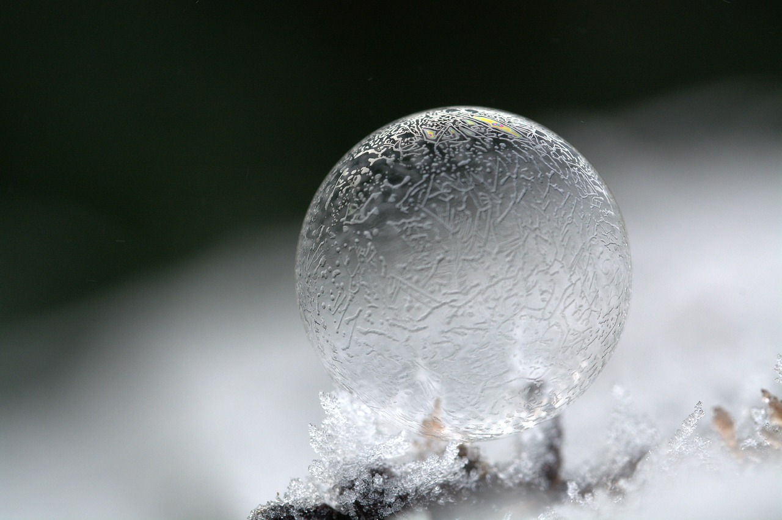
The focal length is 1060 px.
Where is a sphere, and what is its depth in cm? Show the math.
Location: (463, 273)
Opposite edges: (310, 205), (617, 339)
Apparent size = sqrt((617 - 310)^2 + (339 - 205)^2) = 335 px
Physical size ≈ 3.5 cm
Depth = focal length * physical size / apparent size = 1060 * 3.5 / 335 = 11.1 cm
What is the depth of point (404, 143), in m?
0.114
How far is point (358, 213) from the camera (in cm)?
11.2
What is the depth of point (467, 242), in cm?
10.8
